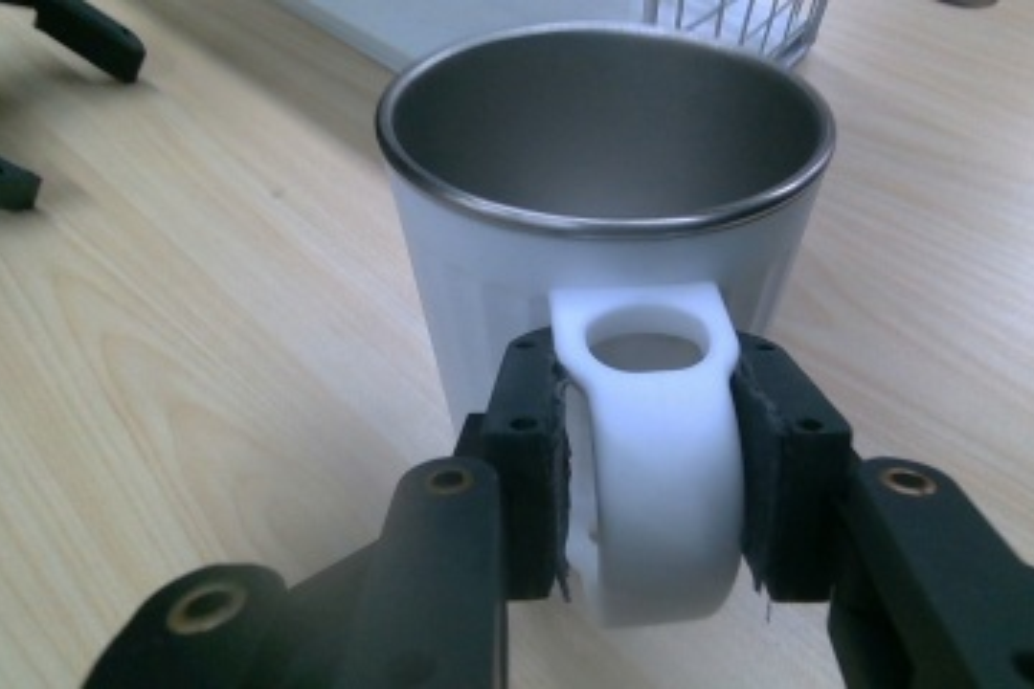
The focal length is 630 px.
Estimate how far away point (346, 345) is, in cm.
21.5
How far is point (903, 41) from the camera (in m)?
0.331
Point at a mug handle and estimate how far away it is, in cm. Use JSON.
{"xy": [656, 566], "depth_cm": 8.5}
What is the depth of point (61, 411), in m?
0.198
